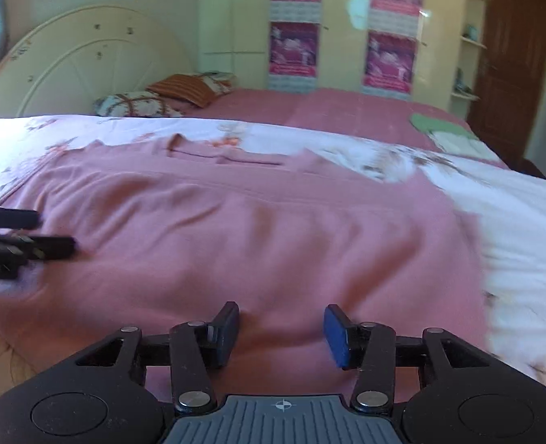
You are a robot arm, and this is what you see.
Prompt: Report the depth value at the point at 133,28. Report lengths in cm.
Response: 136.1 centimetres

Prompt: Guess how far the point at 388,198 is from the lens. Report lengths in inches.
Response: 10.1 inches

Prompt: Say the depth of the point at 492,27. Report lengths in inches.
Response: 69.6 inches

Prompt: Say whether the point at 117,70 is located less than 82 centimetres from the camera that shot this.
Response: no

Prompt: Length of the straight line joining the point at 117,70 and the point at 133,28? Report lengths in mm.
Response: 304 millimetres

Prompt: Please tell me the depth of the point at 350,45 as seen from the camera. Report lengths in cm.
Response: 196.2 centimetres

